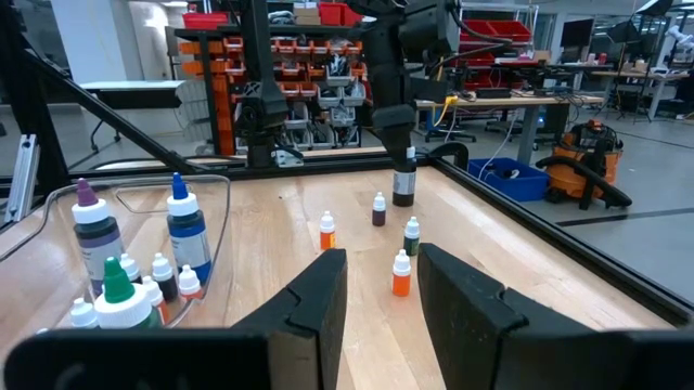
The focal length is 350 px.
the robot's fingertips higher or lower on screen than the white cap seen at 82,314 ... Higher
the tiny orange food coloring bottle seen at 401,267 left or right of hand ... Right
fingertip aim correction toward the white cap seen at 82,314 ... 8.3 inches left, 4.7 inches down
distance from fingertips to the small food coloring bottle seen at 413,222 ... 12.7 inches
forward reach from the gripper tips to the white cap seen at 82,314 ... 4.6 inches
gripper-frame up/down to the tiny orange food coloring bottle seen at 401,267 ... 5.3 inches down
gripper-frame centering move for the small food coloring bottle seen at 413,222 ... 2.7 inches right, 4.8 inches down
